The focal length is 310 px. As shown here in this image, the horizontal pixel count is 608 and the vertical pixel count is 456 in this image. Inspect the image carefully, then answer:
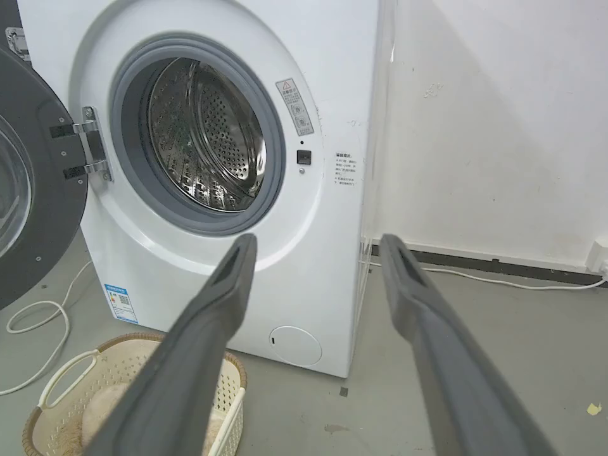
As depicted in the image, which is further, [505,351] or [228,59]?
[505,351]

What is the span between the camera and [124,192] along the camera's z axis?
2.055 ft

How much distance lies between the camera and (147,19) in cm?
46.3

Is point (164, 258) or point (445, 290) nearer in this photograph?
point (164, 258)

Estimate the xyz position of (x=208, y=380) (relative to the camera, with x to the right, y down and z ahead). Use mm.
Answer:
(-22, 35, 72)

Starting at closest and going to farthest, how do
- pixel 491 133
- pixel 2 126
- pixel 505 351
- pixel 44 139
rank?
pixel 2 126
pixel 44 139
pixel 505 351
pixel 491 133

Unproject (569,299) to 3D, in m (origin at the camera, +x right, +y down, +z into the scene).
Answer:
(0.782, 0.210, 0.878)

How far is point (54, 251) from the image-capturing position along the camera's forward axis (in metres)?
0.561

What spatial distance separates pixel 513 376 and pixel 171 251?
0.786 m

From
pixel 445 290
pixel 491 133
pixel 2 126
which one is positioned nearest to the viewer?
pixel 2 126

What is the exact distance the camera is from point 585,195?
2.716 ft

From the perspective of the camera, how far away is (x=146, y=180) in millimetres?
619

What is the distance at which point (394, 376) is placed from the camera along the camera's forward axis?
684 mm

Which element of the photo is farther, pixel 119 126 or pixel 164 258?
pixel 164 258

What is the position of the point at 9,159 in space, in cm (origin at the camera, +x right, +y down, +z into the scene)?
(-45.1, -10.5, 46.8)

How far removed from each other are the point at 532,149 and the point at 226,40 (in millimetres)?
829

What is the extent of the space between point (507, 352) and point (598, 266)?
17.22 inches

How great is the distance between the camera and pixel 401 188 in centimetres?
97.5

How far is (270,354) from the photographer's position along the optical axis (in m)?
0.683

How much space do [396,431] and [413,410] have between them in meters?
0.061

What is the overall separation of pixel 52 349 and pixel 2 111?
0.583 metres

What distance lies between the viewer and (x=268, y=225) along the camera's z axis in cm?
55.5

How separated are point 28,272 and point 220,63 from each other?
486 mm
